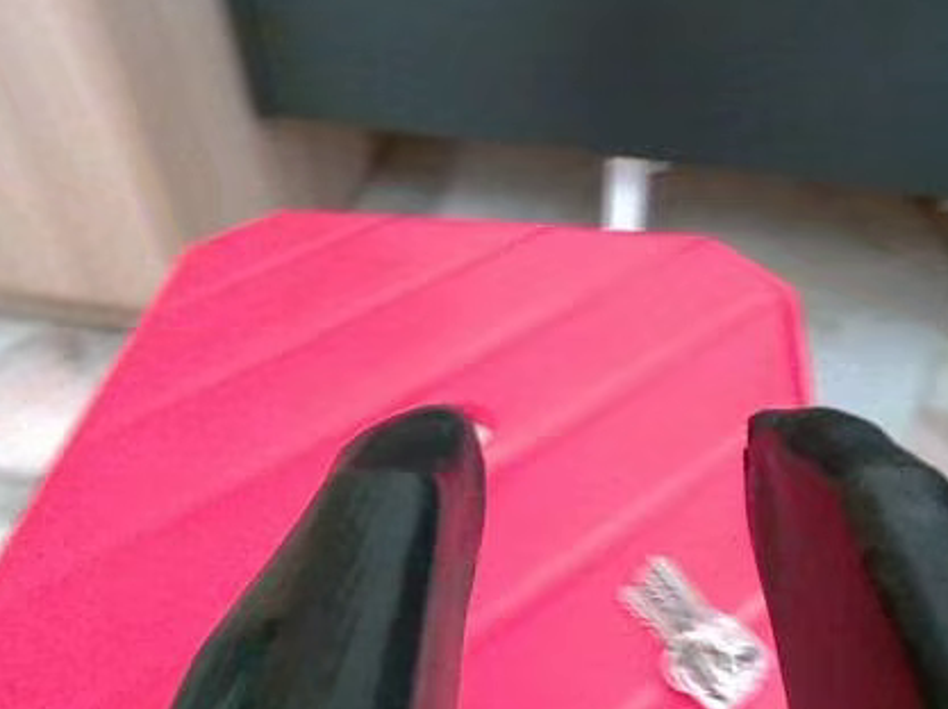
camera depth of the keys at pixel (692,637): 9.2 inches
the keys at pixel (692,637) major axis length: 1.7 inches
